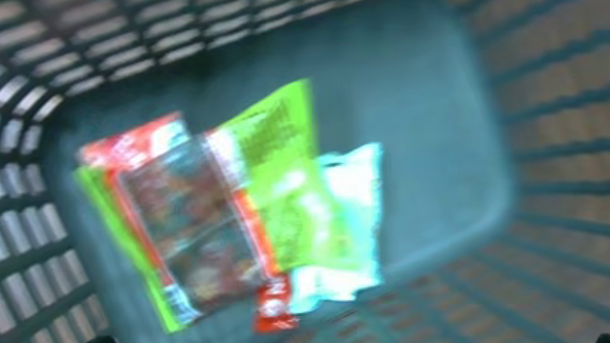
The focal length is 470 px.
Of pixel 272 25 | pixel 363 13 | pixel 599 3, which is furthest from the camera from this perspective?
pixel 363 13

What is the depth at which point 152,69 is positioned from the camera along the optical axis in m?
0.35

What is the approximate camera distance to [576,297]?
270mm

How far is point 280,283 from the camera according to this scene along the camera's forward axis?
1.175 ft

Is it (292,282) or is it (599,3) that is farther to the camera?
(292,282)

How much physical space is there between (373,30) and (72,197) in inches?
10.48

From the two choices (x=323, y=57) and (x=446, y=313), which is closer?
(x=446, y=313)

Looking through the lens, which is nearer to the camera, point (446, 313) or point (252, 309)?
point (446, 313)

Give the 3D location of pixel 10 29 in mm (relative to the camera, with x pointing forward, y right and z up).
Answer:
(241, -139, 67)

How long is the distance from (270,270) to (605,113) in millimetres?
261

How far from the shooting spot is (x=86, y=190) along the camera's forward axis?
1.177 ft

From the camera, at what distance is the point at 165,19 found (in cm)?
29.2

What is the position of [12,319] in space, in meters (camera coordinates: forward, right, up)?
(0.261, -0.155, -0.079)

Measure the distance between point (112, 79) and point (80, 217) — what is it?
104mm

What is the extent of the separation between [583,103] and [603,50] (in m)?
0.04

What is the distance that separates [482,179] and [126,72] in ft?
0.98

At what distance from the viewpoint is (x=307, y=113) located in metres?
0.38

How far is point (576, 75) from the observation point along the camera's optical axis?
0.987 feet

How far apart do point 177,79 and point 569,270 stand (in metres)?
0.32

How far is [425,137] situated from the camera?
0.40 meters

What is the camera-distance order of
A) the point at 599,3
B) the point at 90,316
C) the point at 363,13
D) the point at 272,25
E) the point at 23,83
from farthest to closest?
1. the point at 363,13
2. the point at 272,25
3. the point at 90,316
4. the point at 23,83
5. the point at 599,3

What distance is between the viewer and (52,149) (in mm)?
354

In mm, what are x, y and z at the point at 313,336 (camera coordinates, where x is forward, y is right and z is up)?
(343, 7, -124)
